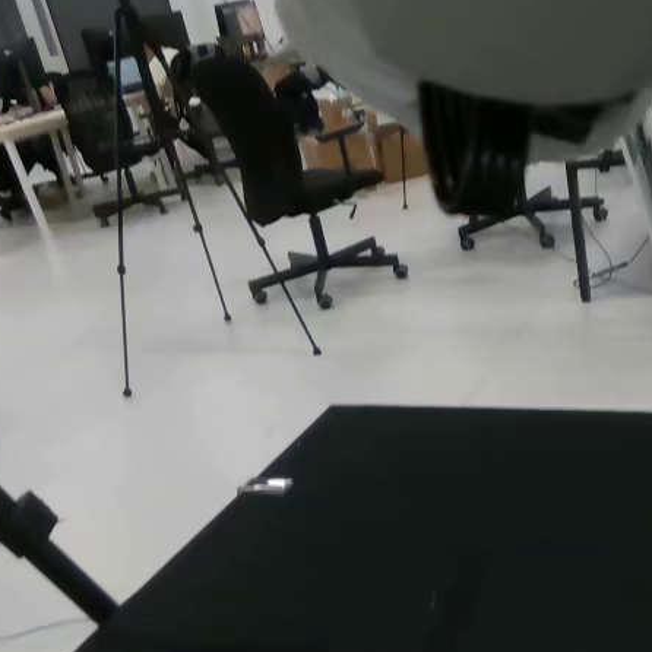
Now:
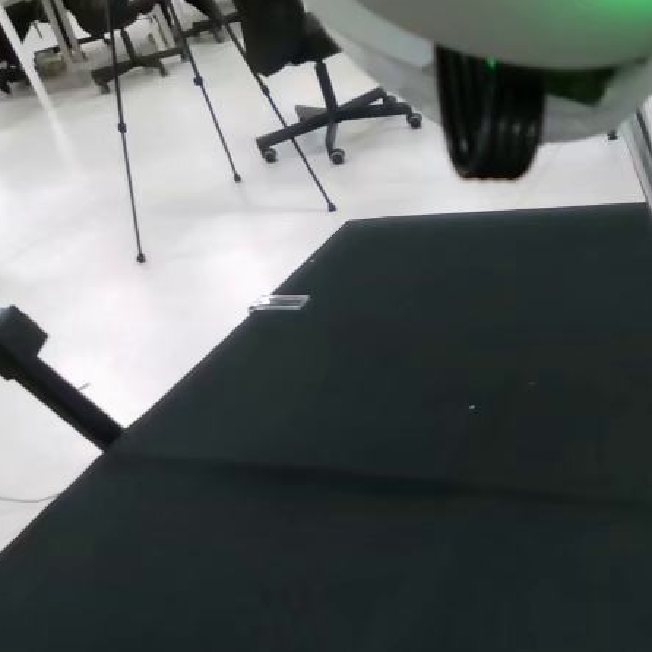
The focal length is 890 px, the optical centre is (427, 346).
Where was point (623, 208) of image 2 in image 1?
[574, 414]
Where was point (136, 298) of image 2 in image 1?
[119, 433]
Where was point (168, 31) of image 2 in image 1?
[170, 172]
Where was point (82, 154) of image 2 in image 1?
[78, 285]
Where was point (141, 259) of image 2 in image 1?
[127, 393]
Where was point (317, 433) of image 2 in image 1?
[293, 621]
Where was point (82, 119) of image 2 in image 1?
[81, 250]
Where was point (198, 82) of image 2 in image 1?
[197, 229]
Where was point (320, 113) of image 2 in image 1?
[311, 261]
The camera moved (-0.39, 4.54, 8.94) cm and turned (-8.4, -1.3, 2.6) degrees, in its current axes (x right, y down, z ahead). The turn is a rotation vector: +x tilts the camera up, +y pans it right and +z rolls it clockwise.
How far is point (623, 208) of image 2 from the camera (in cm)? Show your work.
Same point in image 1: (574, 414)
Lens distortion: small
With the camera's turn undone = (574, 414) rotated by (8.4, 1.3, -2.6) degrees = (595, 276)
Shift in y = 276 - 208 = 68 px
Pixels from centre = 276 - 346 = -70 px
Depth = (focal length × move down - pixels from centre × move ahead) / shift = (890 × 4.54 - (-70) × 8.94) / 68 = (4040.6 - (-625.8)) / 68 = 4666.4 / 68 = 68.6 cm
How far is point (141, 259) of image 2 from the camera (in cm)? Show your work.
Same point in image 1: (127, 393)
Lens distortion: small
With the camera's turn undone = (127, 393) rotated by (8.4, 1.3, -2.6) degrees = (148, 275)
Shift in y = 275 - 259 = 16 px
Pixels from centre = 275 - 346 = -71 px
Depth = (focal length × move down - pixels from centre × move ahead) / shift = (890 × 4.54 - (-71) × 8.94) / 16 = (4040.6 - (-634.74)) / 16 = 4675.34 / 16 = 292.2 cm
